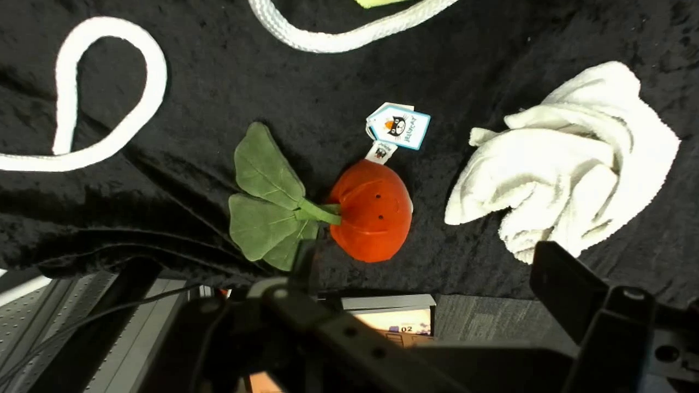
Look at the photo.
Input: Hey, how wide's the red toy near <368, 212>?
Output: 7.6 cm.
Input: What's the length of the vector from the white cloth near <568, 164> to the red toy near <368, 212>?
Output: 16.3 cm.
